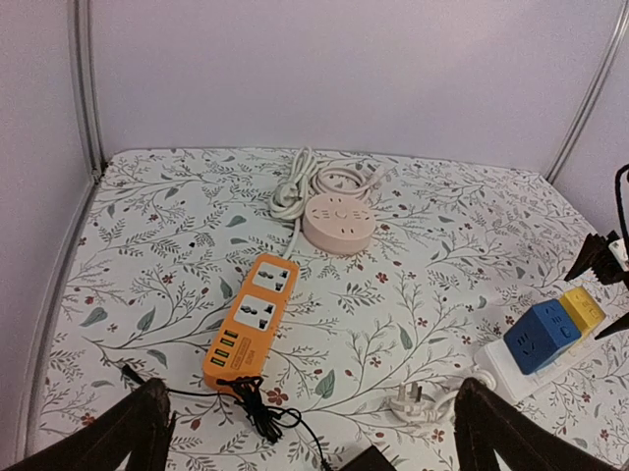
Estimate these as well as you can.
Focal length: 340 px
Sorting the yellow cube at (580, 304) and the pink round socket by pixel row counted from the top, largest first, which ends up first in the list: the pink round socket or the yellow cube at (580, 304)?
the yellow cube
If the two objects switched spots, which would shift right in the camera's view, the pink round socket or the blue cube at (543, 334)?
the pink round socket
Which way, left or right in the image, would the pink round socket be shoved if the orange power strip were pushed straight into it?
right
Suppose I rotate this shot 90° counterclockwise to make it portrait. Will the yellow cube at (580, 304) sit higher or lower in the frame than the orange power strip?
higher
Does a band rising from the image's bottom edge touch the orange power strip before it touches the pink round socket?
yes
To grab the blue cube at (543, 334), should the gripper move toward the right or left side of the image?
right
